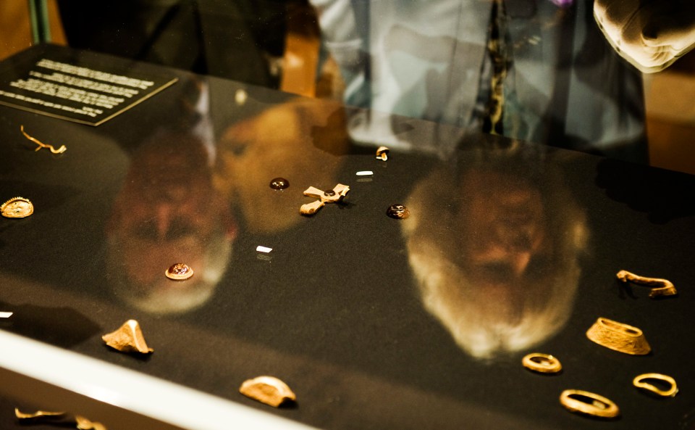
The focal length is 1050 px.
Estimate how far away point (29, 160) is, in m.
0.515
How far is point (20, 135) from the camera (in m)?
0.537
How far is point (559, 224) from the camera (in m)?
0.465
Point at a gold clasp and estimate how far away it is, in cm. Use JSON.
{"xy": [646, 280], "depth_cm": 42.5}
